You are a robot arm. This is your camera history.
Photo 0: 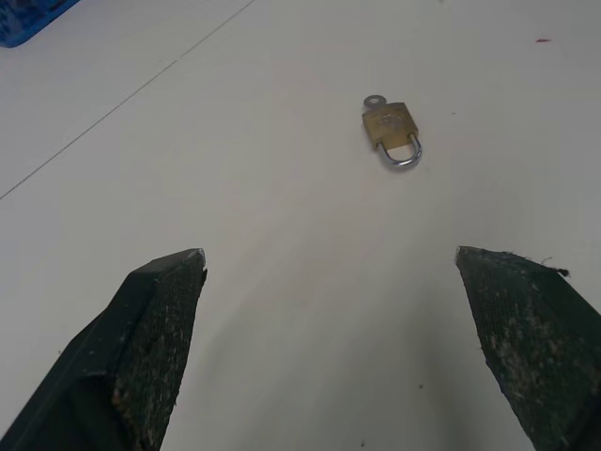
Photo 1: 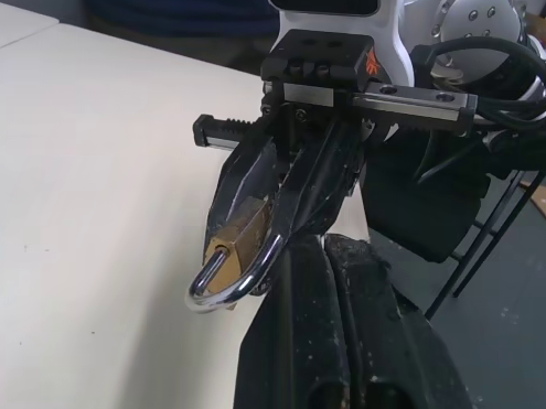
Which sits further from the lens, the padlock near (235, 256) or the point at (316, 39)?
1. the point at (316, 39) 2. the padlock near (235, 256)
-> 1
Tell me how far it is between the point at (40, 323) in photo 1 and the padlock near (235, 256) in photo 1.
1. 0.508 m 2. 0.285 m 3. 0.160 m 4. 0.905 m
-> 3
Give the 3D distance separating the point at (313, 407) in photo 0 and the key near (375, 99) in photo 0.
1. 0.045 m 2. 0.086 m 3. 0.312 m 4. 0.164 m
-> 4
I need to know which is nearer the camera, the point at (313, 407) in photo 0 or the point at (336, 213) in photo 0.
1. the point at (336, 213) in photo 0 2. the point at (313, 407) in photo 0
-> 2
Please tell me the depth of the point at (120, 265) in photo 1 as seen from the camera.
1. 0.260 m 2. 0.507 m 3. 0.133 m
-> 1
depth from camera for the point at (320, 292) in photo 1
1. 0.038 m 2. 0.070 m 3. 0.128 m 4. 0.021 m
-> 2
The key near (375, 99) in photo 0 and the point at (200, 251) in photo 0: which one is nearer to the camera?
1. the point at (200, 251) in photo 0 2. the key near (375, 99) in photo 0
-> 1
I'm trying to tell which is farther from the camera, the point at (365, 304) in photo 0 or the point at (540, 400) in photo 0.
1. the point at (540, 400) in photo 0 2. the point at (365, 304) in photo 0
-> 2
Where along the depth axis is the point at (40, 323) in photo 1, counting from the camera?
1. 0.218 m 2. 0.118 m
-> 1
